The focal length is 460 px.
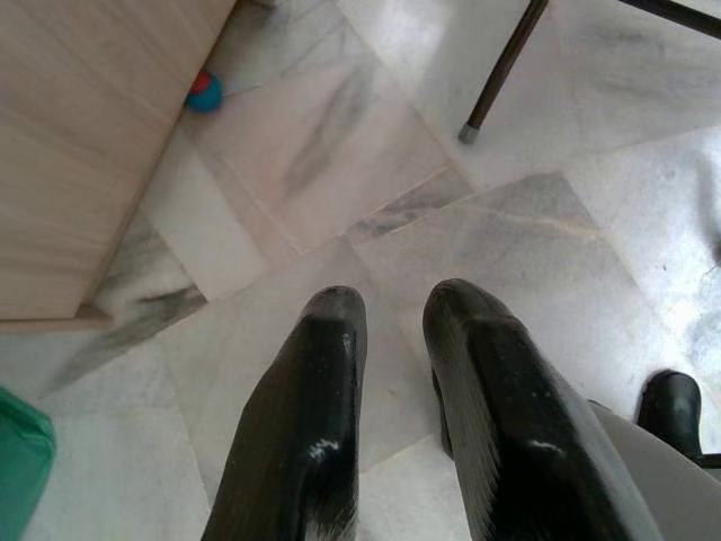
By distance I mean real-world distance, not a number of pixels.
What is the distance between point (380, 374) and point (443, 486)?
0.179 meters

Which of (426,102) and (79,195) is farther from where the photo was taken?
(426,102)

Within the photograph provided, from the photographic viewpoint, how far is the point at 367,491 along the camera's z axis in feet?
2.157

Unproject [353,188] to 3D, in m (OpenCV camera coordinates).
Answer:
(-0.016, -0.126, 0.712)

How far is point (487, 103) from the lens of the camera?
0.641 m

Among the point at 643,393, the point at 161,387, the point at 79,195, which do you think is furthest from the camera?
the point at 161,387

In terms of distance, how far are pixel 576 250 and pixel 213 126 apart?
599 mm

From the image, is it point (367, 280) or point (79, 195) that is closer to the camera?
point (79, 195)

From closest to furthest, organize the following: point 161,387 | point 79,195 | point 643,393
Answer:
point 79,195, point 643,393, point 161,387

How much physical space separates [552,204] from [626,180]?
0.114 meters

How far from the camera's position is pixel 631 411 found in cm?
63.6

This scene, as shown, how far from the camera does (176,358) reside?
2.345ft

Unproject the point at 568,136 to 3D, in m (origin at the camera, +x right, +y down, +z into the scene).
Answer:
(0.307, -0.200, 0.685)

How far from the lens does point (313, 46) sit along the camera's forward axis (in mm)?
747

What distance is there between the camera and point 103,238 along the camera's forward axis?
63.3 centimetres

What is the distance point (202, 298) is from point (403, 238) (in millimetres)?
328

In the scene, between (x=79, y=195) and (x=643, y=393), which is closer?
(x=79, y=195)

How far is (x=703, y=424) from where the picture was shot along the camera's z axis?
0.627m

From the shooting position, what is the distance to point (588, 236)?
667 mm

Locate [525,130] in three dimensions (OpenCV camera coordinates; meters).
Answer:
(0.245, -0.212, 0.691)

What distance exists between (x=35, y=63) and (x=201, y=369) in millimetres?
452

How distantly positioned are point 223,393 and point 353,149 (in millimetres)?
428

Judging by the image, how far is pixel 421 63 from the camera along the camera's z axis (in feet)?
2.372
